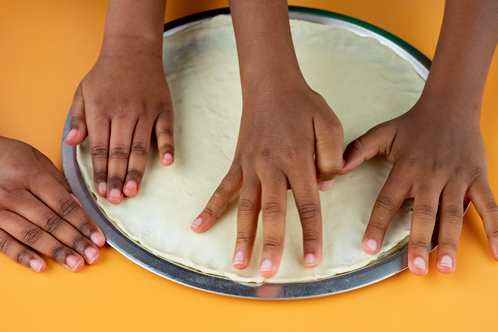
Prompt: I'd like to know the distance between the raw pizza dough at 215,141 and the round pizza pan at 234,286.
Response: 0.136 metres

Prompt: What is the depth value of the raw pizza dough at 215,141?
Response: 0.493 metres

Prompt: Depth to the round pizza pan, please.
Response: 0.418 metres

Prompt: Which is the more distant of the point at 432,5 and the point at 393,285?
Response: the point at 432,5

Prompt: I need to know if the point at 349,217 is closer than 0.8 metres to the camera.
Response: yes

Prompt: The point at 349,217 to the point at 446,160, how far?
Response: 0.087 metres

